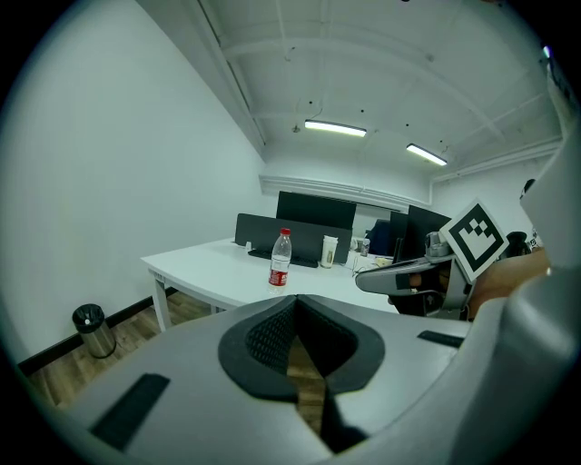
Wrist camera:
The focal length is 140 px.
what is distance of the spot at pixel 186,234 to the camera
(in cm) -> Roughly 136.7 centimeters from the viewpoint.
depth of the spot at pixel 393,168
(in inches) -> The camera is 130.0 inches from the spot at pixel 393,168.
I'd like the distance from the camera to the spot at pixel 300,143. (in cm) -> It's roughly 356.3 centimeters from the lens.
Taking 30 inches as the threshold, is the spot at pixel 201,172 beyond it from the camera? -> Yes
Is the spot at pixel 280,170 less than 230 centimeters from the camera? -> No
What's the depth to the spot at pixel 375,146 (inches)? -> 117.9 inches.
